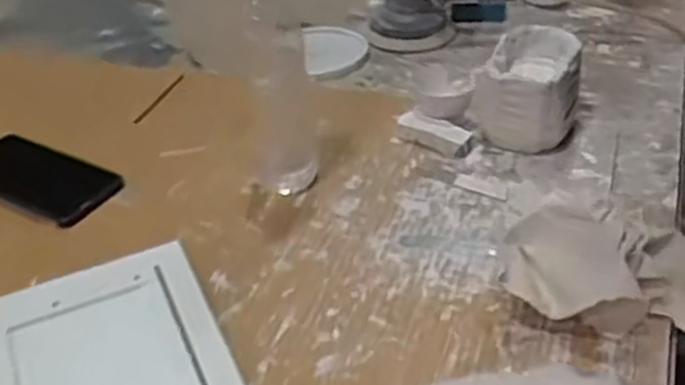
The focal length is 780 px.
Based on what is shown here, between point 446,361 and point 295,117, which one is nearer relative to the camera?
point 446,361

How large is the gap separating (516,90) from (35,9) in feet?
2.53

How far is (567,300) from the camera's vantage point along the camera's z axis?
545mm

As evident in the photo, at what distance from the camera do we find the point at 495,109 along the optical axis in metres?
0.73

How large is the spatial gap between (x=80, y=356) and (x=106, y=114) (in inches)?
14.32

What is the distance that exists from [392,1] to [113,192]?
0.43 meters

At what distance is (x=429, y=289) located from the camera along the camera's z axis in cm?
60.6

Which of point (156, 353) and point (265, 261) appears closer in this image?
point (156, 353)

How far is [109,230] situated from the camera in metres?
0.70

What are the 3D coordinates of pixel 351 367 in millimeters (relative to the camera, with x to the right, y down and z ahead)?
(6, 125, 554)

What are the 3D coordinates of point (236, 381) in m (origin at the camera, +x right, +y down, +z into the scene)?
(-0.074, 0.132, 0.542)

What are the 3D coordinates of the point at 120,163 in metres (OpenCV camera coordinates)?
(-0.219, -0.029, 0.777)

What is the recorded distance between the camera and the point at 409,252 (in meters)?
0.65

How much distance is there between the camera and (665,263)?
0.59 m

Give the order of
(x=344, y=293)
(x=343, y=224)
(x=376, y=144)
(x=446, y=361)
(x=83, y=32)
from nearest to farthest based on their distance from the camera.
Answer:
1. (x=446, y=361)
2. (x=344, y=293)
3. (x=343, y=224)
4. (x=376, y=144)
5. (x=83, y=32)

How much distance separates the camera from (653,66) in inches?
34.87

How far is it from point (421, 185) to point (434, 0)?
0.33 m

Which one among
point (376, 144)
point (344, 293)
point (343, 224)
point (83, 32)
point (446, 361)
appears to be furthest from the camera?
point (83, 32)

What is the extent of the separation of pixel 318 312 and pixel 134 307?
5.56 inches

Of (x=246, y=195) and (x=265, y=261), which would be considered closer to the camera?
(x=265, y=261)

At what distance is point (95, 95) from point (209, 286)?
14.24 inches

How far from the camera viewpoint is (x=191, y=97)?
0.88 metres

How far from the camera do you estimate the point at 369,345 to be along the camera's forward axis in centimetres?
57.0
